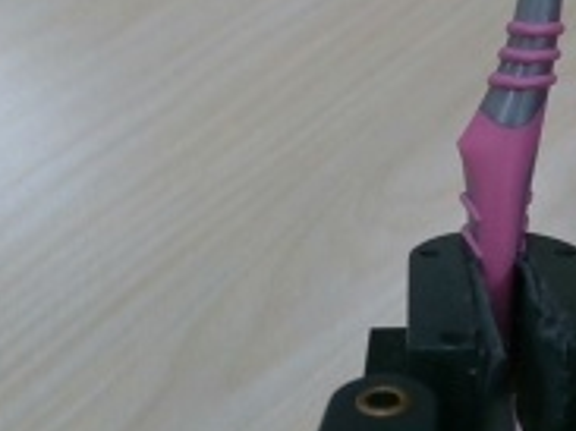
At what distance from the camera does the handle at pixel (498, 187) appear? In cm, please. Leave out the unit. Answer: 8.7
At what distance from the camera does point (398, 180) appear? In cm, please. Leave out the unit. Answer: 25.8
At what distance from the camera does point (310, 360) appear? In cm, please. Leave out the unit. Answer: 22.4
At what distance from the camera does point (372, 284) appear? In cm, please. Leave out the unit. Answer: 23.5
At what distance from the camera does point (7, 353) appear? In cm, please. Leave out the unit. Answer: 24.6
